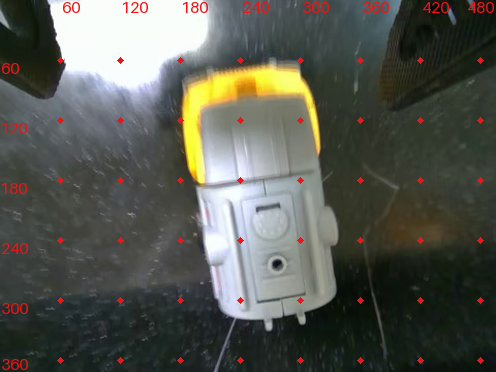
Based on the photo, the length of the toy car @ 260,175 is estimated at 10 centimeters.
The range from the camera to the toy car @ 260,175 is 12 centimeters.
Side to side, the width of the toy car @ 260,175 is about 5 centimeters.
